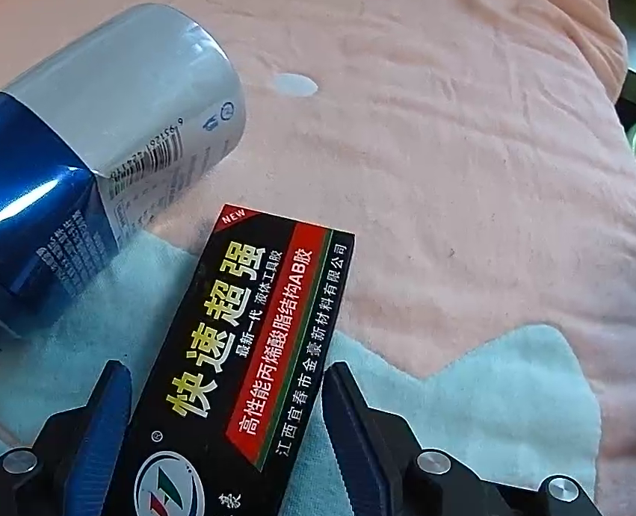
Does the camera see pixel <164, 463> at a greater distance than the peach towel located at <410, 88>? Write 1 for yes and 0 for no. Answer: 0
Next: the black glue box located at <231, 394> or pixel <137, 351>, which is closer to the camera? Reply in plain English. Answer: Of pixel <137, 351> and the black glue box located at <231, 394>, the one nearer the lens is the black glue box located at <231, 394>.
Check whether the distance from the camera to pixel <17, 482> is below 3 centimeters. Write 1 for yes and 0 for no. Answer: 0
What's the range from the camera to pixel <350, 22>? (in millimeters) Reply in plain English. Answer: The distance between the lens and pixel <350, 22> is 243 millimeters.
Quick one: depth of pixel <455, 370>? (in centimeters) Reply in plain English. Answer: Relative to the camera, pixel <455, 370> sits at a depth of 14.6 centimeters.
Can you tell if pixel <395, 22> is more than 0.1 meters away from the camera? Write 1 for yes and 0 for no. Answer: 1
